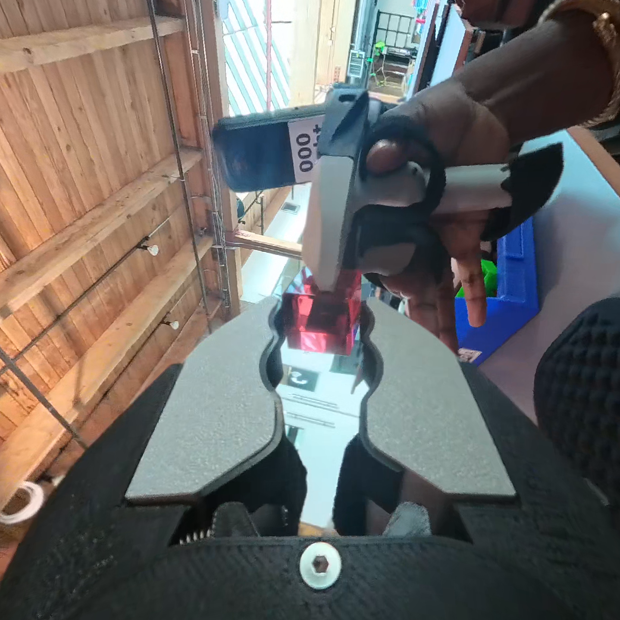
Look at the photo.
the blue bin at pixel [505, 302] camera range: 0.37 meters
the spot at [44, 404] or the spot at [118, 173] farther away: the spot at [118, 173]
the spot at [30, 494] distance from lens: 2.84 meters
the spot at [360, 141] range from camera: 0.15 meters
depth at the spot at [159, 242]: 4.53 meters
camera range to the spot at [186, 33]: 3.80 meters
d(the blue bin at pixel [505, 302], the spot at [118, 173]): 4.10 meters
